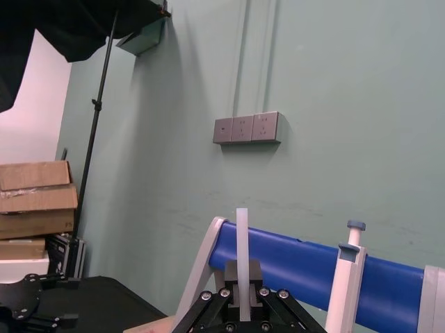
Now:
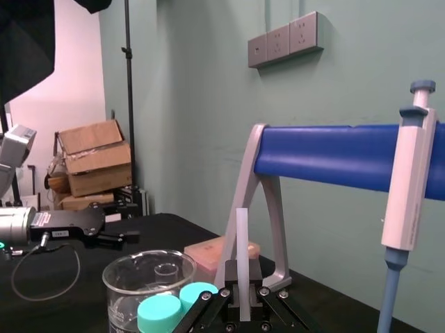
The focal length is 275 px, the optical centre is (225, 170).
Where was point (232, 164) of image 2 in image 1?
[183, 229]
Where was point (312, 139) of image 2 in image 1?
[266, 244]
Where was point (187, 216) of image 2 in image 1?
[126, 277]
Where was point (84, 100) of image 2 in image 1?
[36, 133]
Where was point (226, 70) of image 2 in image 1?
[191, 139]
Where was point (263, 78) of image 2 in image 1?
[225, 154]
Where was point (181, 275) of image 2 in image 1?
out of view
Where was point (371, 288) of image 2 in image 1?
out of view
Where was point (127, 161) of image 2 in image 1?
[70, 206]
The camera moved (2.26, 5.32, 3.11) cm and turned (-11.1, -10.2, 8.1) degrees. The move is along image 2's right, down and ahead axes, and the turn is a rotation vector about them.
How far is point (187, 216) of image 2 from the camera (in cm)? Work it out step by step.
Match in image 1: (126, 277)
Lens distortion: small
Corrected for the turn = (126, 277) rotated by (11.1, 10.2, -8.1) degrees = (193, 224)
Parallax in y = 224 - 216 = 8 px, too small to triangulate
Depth by eye ~ 143.6 cm
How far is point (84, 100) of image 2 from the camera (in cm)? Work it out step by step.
Match in image 1: (36, 133)
Lens distortion: small
Corrected for the turn = (36, 133) rotated by (11.1, 10.2, -8.1) degrees = (89, 106)
Parallax in y = 106 - 100 = 6 px, too small to triangulate
Depth by eye ~ 249.4 cm
